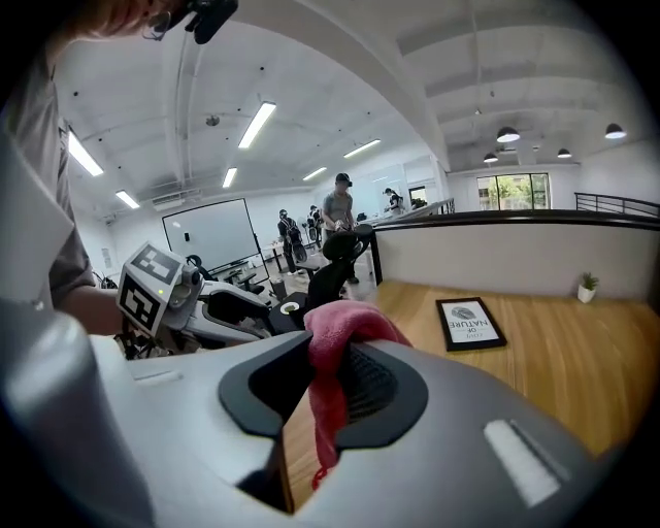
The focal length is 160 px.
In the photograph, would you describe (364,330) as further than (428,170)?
No

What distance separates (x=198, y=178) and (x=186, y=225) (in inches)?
146.27

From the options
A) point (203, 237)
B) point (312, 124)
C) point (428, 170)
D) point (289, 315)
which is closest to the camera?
point (289, 315)

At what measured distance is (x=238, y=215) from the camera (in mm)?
2129

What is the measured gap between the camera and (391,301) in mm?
543

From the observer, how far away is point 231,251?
210.7cm

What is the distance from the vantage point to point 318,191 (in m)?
5.90

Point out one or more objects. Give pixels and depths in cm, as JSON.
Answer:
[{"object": "pink cloth", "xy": [336, 356], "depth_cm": 8.8}]

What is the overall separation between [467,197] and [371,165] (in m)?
4.06

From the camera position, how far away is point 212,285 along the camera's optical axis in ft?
0.71

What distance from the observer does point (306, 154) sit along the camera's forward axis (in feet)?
16.27

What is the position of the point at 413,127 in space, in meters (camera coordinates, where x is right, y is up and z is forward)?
(1.195, 1.872, 1.670)

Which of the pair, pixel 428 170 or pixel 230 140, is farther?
pixel 428 170

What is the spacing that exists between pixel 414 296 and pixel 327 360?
1.819 ft

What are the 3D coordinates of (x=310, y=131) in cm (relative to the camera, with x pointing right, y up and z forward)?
(-51.1, 356.6, 365.0)

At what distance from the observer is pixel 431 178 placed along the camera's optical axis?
389.2cm

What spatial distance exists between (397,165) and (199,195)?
6.22 meters

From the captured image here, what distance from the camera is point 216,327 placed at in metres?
0.16
